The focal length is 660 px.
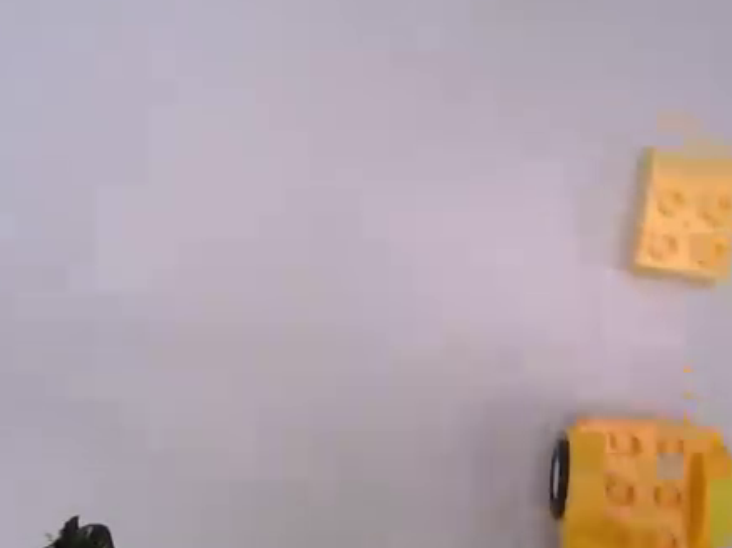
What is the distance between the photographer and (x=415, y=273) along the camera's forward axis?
25.1 cm

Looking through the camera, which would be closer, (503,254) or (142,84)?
(503,254)

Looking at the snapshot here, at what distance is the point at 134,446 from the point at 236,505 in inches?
1.85

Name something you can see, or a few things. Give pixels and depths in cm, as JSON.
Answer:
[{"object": "loose brick", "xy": [689, 216], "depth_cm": 21.8}]

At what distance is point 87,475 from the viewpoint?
26.3 centimetres

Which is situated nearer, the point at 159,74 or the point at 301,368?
the point at 301,368

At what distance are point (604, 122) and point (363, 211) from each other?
0.322 ft

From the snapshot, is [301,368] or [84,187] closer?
[301,368]

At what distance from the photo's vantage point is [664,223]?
21.9 centimetres

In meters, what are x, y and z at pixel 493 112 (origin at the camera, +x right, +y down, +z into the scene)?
(0.050, -0.062, 0.253)

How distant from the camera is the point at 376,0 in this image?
0.267 meters

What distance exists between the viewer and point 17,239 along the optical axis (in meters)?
0.280

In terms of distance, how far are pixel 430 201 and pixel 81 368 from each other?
0.504 feet

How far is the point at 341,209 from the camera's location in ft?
0.849

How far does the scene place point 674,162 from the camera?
0.233m

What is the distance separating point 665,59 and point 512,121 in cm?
6.3

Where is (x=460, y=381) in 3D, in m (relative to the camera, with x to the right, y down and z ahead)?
(0.036, 0.041, 0.243)

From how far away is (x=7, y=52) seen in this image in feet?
0.958
